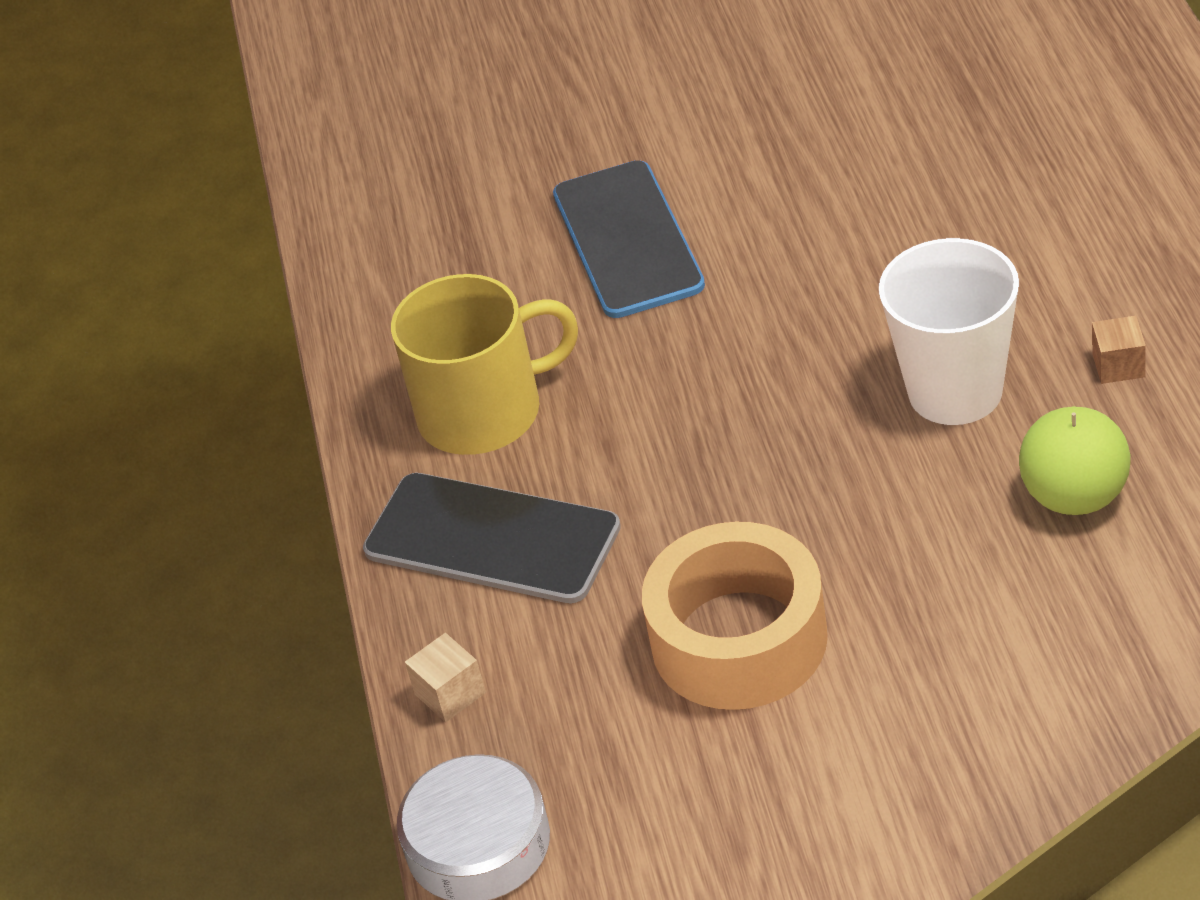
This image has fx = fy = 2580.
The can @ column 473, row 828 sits 147 cm from the camera.
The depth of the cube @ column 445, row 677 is 155 cm.
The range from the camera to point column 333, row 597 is 291 cm.
